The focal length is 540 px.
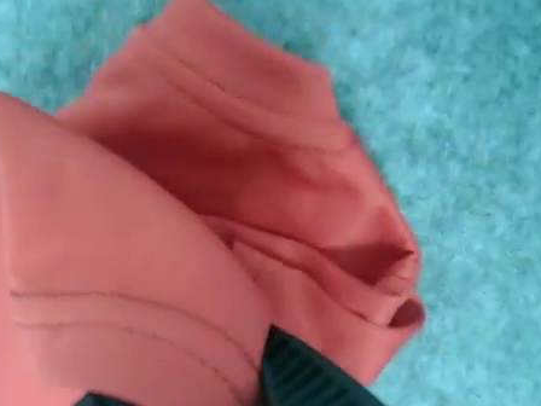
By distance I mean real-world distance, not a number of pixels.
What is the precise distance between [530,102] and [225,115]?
10.6 centimetres

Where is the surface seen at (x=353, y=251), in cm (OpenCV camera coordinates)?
(2.5, 1.5, 16.3)

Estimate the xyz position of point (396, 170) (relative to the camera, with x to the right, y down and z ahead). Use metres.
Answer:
(0.044, -0.011, 0.191)

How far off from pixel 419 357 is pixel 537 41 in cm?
11.5

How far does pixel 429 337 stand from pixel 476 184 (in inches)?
2.26

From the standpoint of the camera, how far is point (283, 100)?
156mm

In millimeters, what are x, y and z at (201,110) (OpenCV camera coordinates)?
(-20, -26, 157)

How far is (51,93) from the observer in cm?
19.0

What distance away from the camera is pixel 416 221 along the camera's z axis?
0.193 metres

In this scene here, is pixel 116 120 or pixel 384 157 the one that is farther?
pixel 384 157

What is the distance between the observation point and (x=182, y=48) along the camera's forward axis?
0.154m

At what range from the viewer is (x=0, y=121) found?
114 millimetres

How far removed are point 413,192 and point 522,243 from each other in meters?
0.042

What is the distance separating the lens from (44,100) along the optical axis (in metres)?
0.190

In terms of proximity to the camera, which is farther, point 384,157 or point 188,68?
point 384,157

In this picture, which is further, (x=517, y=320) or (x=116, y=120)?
(x=517, y=320)

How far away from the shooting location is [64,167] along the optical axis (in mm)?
115

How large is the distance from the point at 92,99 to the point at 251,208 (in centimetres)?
5.6

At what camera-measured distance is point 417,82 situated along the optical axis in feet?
0.615

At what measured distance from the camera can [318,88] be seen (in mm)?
156
